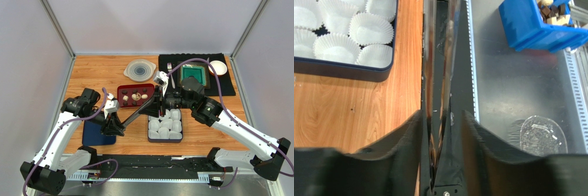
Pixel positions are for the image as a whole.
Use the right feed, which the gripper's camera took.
How far to the left or right of where the gripper is pointing is the navy tray at pixel (319, 66)? (in mm)
=> 187 millimetres left
Would a 200 millimetres advance of the TCP along its approach vector fall short of the navy tray at pixel (319, 66)? Yes or no?
=> no
